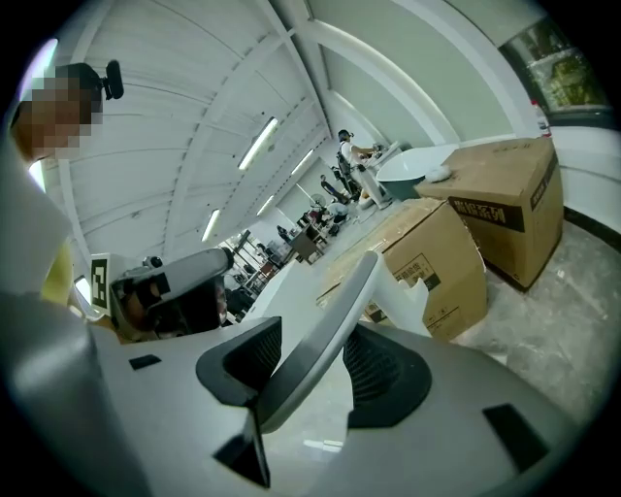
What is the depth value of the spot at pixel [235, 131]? 186 cm.
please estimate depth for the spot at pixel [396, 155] 172 cm.
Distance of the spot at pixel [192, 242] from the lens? 359 cm.
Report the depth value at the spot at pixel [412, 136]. 147 cm.
